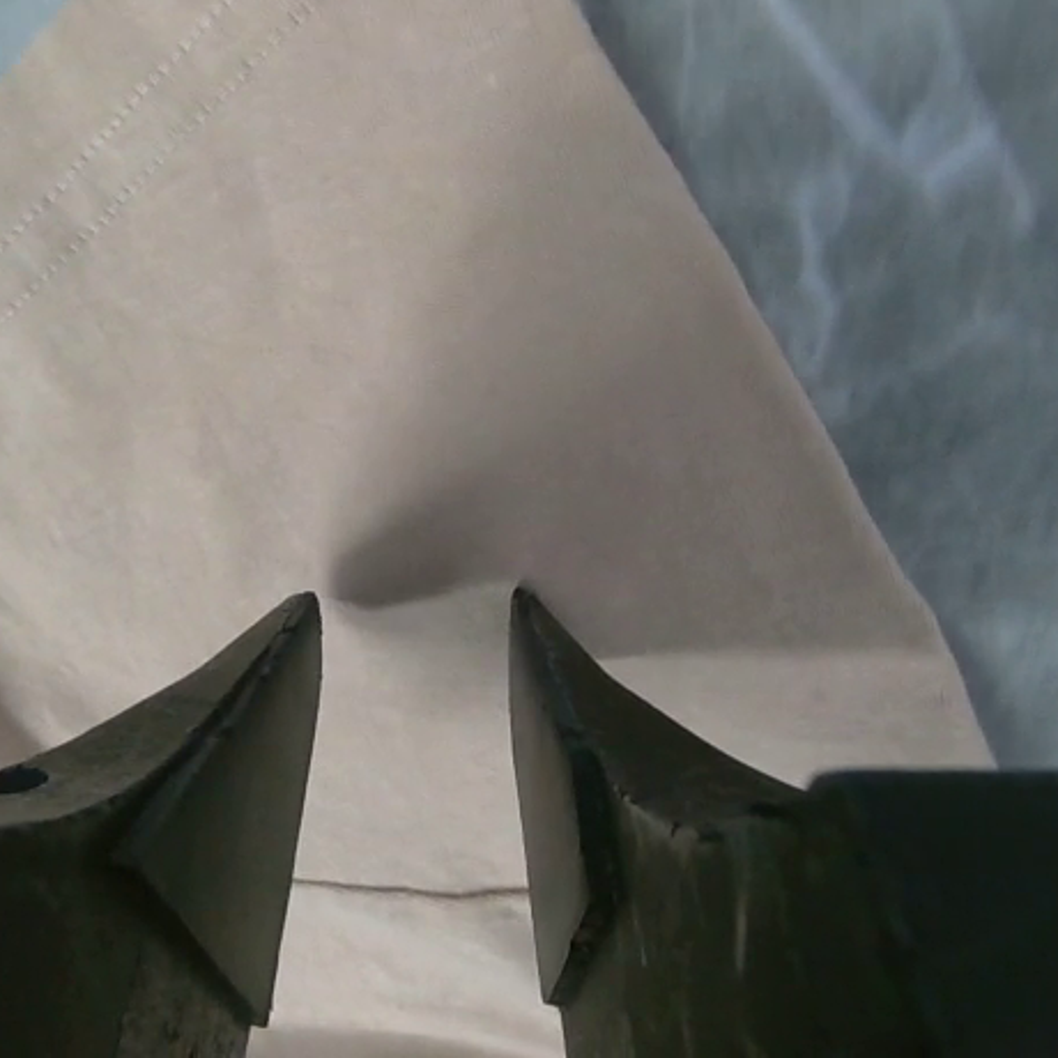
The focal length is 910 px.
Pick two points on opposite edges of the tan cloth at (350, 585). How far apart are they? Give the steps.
Real size ~ 17.1 cm
Opposite edges: (42, 40), (521, 886)
Apparent size = sqrt((521 - 42)**2 + (886 - 40)**2) = 972 px
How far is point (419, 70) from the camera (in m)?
0.110
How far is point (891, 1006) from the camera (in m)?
0.029
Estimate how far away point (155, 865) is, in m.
0.067
